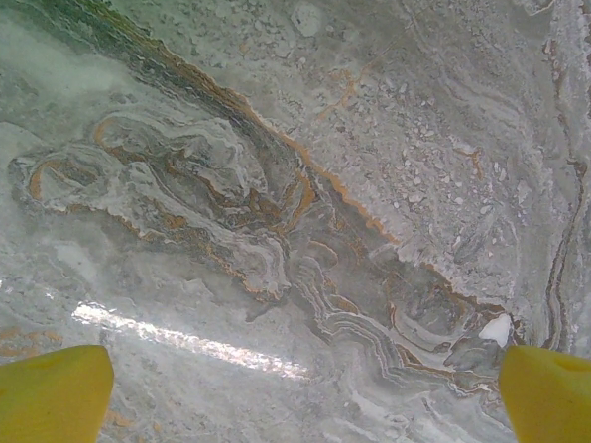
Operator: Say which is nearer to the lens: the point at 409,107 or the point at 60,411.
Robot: the point at 60,411
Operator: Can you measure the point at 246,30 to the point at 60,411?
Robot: 0.117 metres
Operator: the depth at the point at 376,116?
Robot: 0.149 metres
